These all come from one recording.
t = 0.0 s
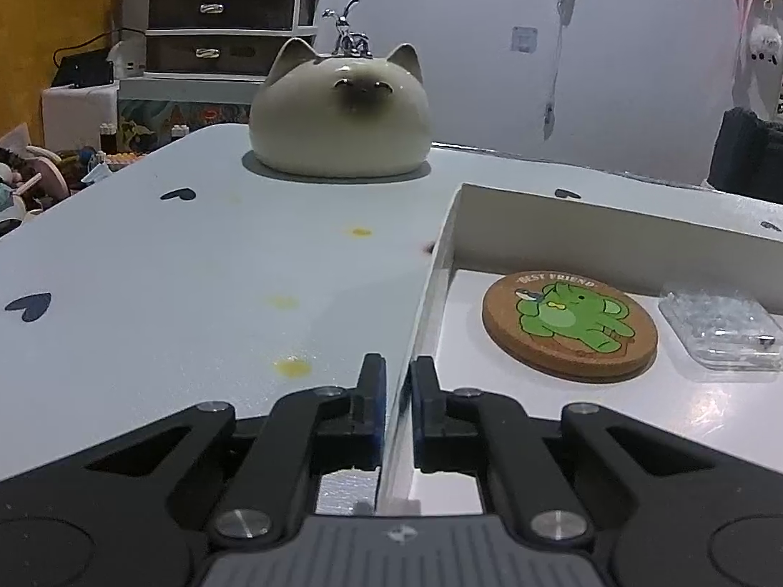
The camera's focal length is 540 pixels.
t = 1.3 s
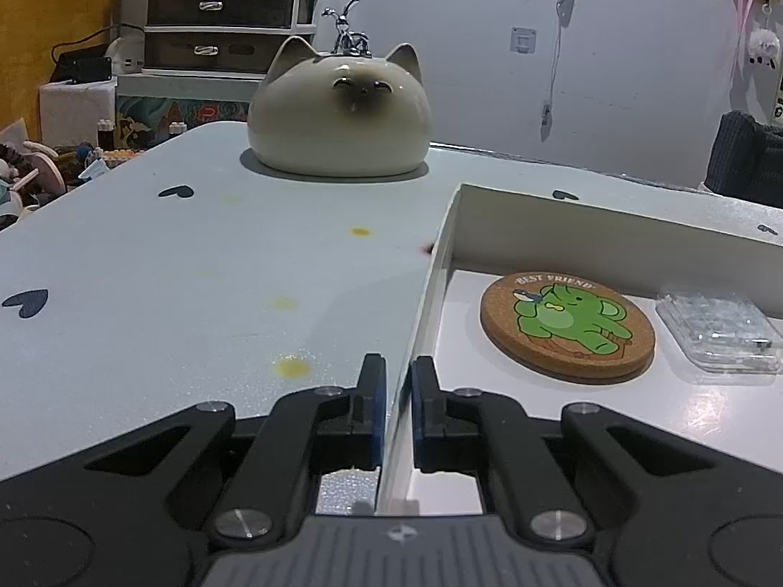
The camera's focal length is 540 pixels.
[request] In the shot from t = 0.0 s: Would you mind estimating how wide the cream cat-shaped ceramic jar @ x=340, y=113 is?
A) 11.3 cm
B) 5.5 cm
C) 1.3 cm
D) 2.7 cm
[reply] A
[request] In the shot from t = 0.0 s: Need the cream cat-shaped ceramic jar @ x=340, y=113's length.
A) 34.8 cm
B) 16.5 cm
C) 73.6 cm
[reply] B
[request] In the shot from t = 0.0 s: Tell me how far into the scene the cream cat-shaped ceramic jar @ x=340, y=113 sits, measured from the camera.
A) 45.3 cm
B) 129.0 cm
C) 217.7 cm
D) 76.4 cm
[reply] A
